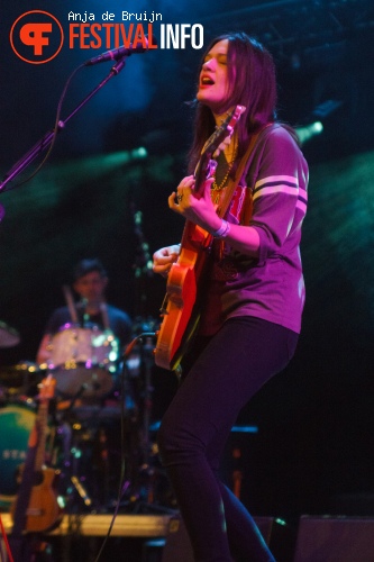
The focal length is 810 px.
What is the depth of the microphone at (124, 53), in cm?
349.6
